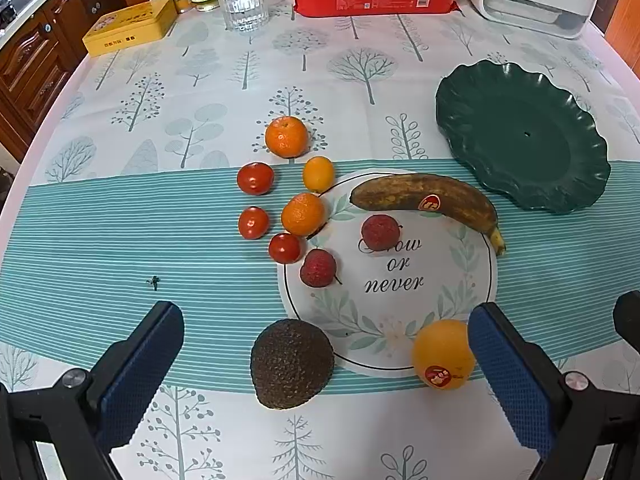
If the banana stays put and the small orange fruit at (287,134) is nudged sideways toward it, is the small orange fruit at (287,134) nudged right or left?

right

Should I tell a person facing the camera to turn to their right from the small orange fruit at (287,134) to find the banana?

no

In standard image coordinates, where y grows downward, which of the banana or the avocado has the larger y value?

the avocado

